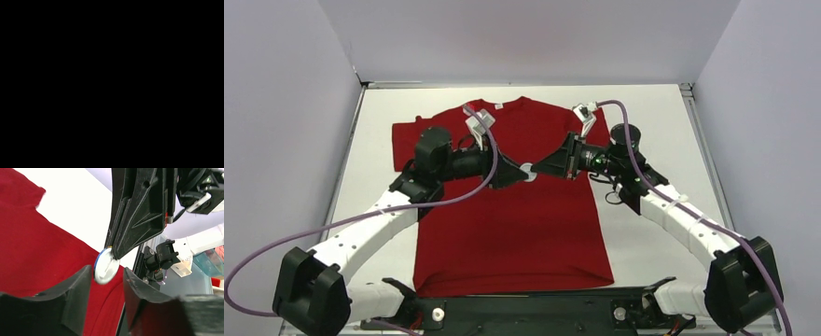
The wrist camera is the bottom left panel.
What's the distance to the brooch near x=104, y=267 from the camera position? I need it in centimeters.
14.1 centimeters
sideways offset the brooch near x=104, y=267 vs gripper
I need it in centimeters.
left 0.2 centimeters
